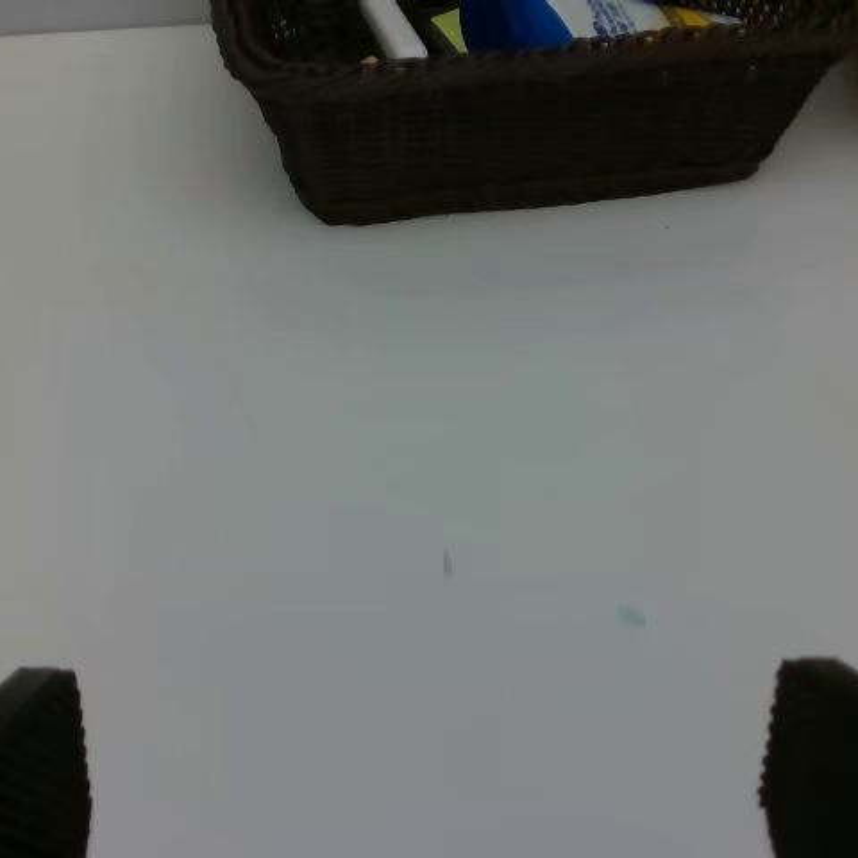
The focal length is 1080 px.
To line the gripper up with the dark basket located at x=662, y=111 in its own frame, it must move 0.016 meters up.
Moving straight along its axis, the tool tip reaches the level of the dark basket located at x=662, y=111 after 0.423 meters.
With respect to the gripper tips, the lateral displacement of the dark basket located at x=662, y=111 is 0.122 meters to the right.
